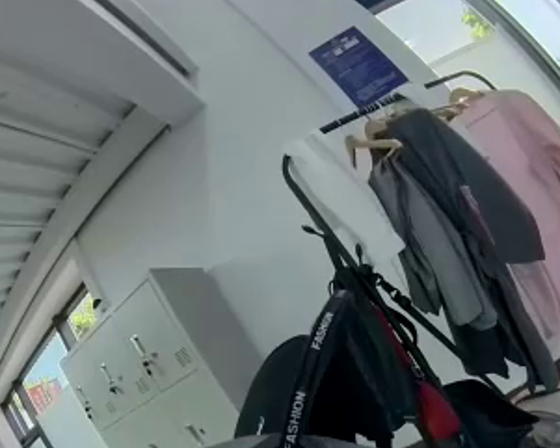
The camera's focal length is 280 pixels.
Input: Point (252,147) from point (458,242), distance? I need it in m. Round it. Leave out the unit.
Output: 1.1
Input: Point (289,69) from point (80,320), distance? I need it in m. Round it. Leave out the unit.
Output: 2.6
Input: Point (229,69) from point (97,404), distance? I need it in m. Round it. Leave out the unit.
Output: 1.9
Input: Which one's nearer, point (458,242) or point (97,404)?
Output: point (458,242)
